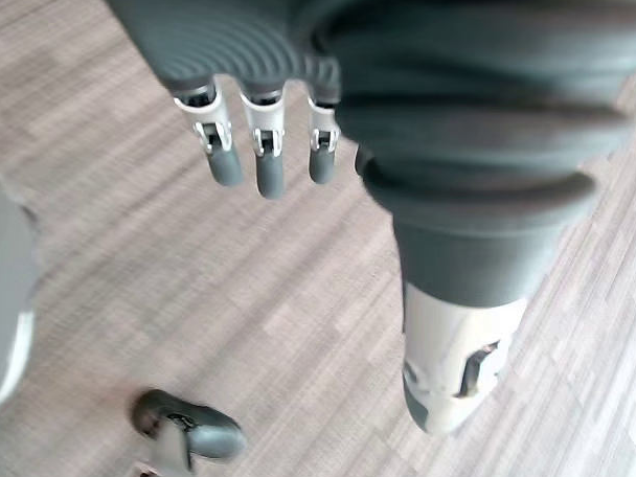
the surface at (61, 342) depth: 47.5 centimetres
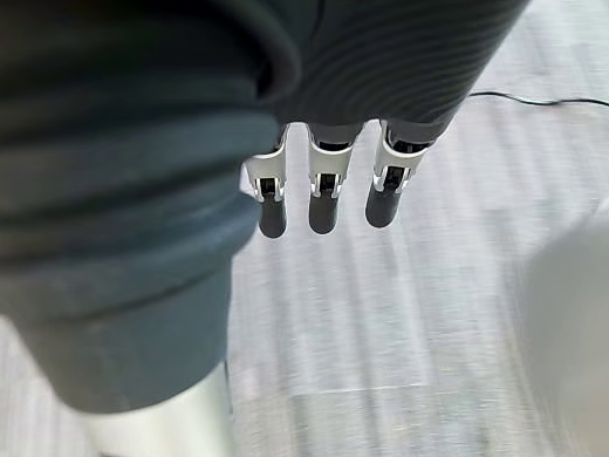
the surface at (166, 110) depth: 5.0 centimetres
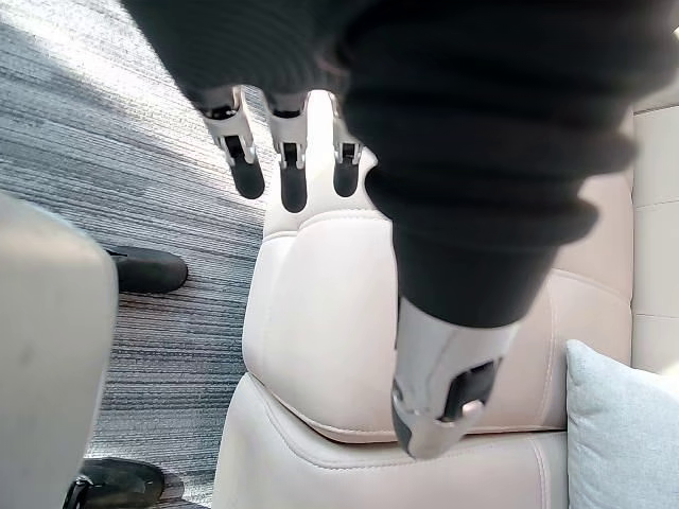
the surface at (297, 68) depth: 6.8 centimetres
